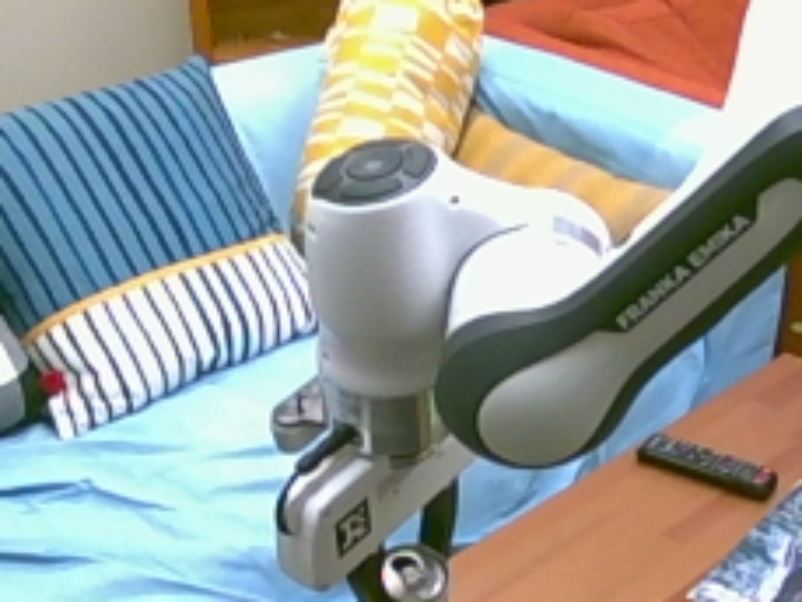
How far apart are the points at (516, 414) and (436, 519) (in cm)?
27.3
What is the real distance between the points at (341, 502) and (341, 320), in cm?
11.6
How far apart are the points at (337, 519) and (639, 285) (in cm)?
26.5
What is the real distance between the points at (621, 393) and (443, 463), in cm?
23.2
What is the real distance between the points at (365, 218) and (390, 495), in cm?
20.4
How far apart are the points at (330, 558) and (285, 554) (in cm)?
3.1
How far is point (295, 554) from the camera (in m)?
0.862
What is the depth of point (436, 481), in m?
0.930
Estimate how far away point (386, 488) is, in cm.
88.4
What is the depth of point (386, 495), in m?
0.886
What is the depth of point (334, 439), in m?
0.839
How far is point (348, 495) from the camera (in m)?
0.848
